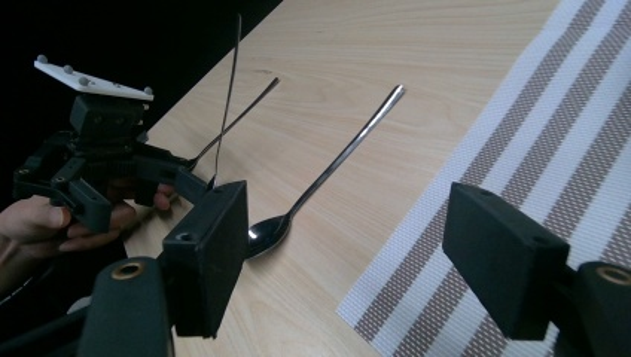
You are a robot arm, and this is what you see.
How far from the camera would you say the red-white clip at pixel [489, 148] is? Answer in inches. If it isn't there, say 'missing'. missing
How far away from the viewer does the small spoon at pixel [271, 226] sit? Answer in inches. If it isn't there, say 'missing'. 8.9
